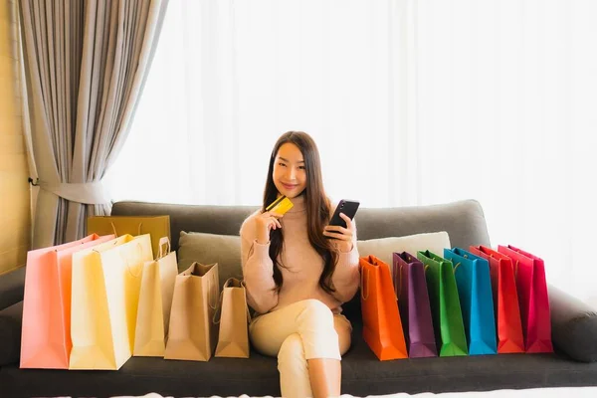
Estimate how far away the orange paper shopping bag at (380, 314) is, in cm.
167.6
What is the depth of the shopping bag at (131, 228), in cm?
206.4
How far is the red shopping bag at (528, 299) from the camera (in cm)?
166.0
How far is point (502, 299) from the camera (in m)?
1.68
